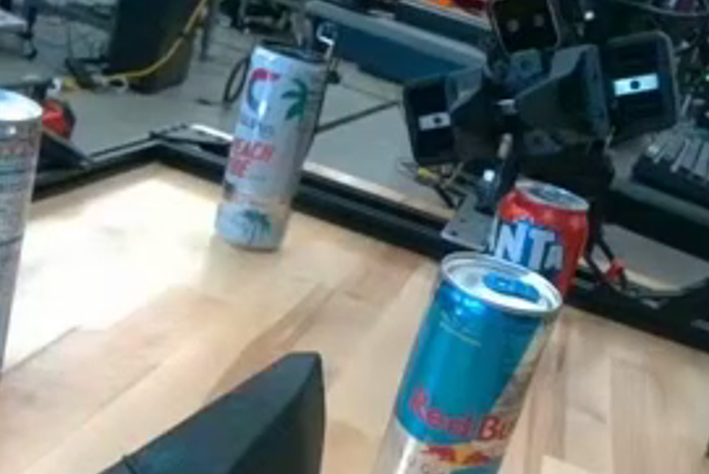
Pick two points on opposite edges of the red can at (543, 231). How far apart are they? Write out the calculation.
Physical size ~ 6.6 cm
Edges: (497, 209), (582, 251)
Size in pixels = sqrt((582 - 497)**2 + (251 - 209)**2) = 95 px
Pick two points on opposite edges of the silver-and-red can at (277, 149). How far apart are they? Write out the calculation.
Physical size ~ 5.3 cm
Edges: (235, 140), (304, 155)
Size in pixels = sqrt((304 - 235)**2 + (155 - 140)**2) = 71 px
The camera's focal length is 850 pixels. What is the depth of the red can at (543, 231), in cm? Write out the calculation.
Distance from the camera = focal length * physical size / size in pixels = 850 * 6.6 / 95 = 59.1 cm
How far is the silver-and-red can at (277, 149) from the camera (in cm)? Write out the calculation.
Distance from the camera = focal length * physical size / size in pixels = 850 * 5.3 / 71 = 63.5 cm
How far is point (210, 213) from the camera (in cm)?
68.8
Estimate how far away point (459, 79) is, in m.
0.593
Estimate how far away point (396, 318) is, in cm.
59.8
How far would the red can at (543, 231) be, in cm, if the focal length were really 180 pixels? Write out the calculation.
Distance from the camera = focal length * physical size / size in pixels = 180 * 6.6 / 95 = 12.5 cm
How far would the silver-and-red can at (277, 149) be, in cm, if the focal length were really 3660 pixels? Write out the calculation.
Distance from the camera = focal length * physical size / size in pixels = 3660 * 5.3 / 71 = 273.2 cm
